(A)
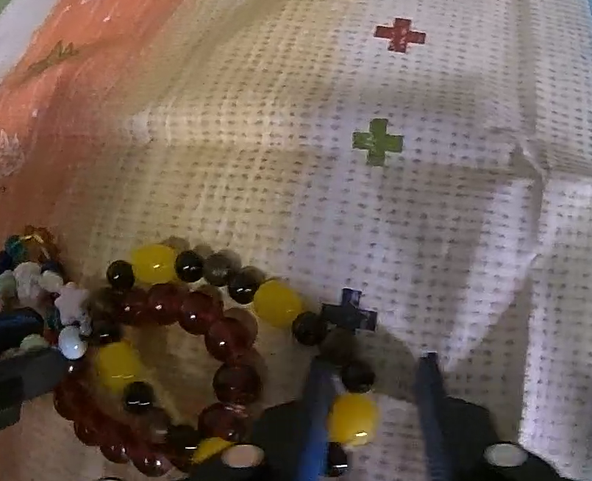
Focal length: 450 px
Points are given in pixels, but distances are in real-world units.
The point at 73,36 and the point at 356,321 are 23 cm apart.
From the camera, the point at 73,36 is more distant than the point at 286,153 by 7 cm.
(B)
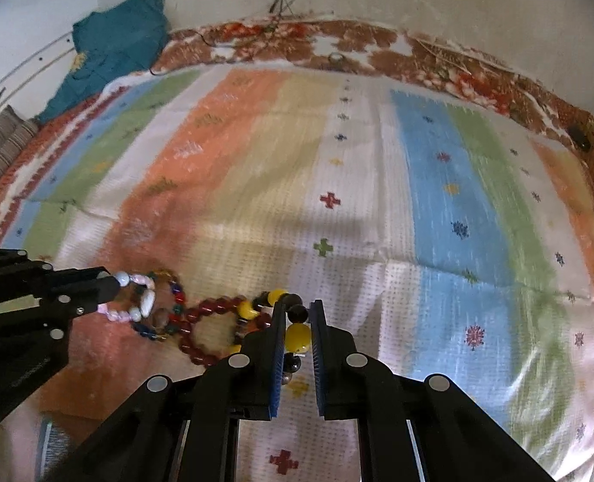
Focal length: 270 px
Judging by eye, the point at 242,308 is 19 cm from the camera.
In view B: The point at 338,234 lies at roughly 23 cm from the camera.
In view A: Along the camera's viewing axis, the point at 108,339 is 14 cm out.
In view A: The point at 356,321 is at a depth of 12 cm.
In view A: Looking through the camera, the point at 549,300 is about 11 cm away.
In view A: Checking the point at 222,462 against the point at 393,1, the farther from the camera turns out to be the point at 393,1.
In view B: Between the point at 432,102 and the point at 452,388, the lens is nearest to the point at 452,388.
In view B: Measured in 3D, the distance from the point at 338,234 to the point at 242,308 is 10 cm.
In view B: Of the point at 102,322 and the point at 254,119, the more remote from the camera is the point at 254,119.
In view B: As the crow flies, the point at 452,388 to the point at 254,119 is 37 cm.
